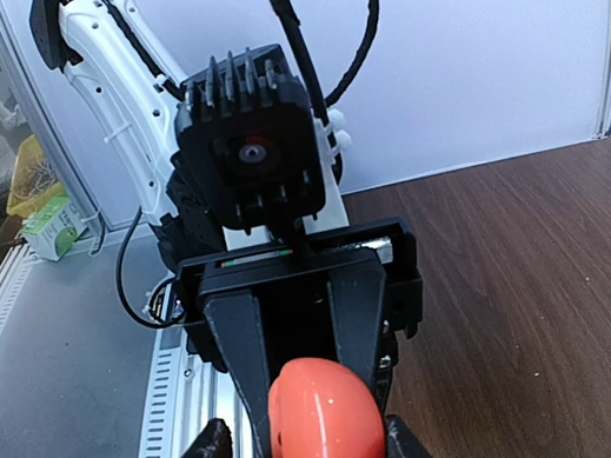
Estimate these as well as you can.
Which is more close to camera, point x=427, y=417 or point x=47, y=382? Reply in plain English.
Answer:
It's point x=427, y=417.
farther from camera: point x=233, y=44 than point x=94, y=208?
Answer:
No.
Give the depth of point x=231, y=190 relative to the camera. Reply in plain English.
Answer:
The camera is 11.2 cm from point x=231, y=190.
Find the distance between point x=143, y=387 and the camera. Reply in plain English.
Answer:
Estimated at 41.8 cm.
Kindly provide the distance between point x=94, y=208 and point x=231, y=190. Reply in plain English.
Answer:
roughly 64.9 cm
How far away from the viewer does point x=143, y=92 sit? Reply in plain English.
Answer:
The depth is 26.5 cm.
